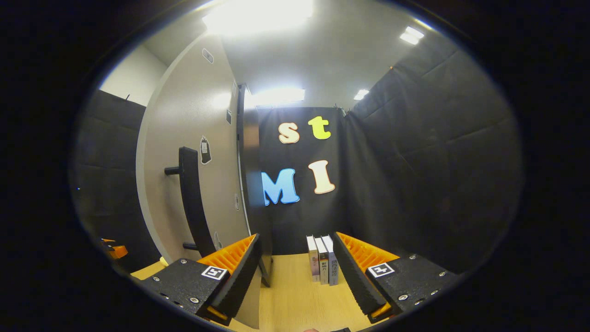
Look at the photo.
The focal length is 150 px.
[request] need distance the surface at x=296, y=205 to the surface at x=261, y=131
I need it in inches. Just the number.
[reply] 29.2
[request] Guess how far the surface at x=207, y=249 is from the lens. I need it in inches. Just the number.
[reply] 4.4
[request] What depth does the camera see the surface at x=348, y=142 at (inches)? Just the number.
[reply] 44.6
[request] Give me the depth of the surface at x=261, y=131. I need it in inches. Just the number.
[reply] 45.9
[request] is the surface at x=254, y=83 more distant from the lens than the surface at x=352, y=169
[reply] Yes.
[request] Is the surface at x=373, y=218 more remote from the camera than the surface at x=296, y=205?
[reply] No.
